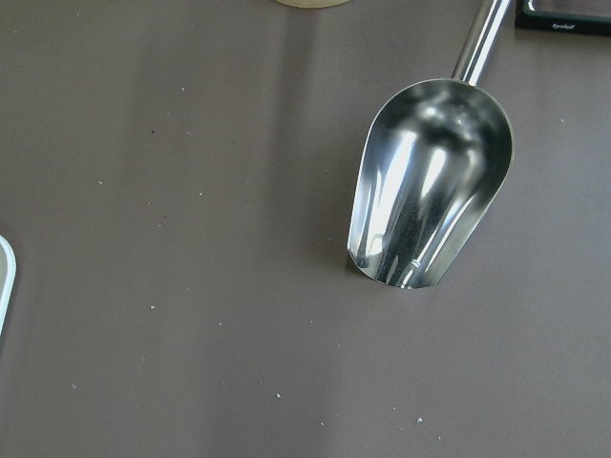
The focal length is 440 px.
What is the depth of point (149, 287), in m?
0.345
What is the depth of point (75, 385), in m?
0.339
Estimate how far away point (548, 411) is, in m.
0.304
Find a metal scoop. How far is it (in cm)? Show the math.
Position in the image: (435, 161)
Opposite edges: (377, 115), (509, 165)
Size in the image = √((509 - 377)² + (165 - 115)²) = 141 px
Real size ≈ 9.4 cm
Depth = focal length · real size / size in the image = 440 · 9.4 / 141 = 29.3 cm
